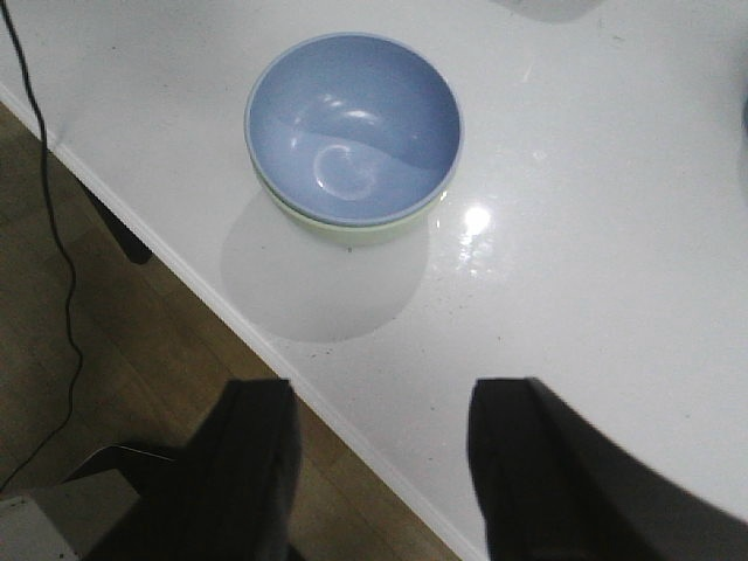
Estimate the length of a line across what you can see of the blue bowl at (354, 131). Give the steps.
True size ~ 13.4 cm
Opposite edges: (246, 130), (461, 130)
Size in the image = 461 - 246 = 215 px
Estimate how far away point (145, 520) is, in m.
0.075
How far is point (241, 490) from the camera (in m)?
0.080
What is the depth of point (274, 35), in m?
0.489
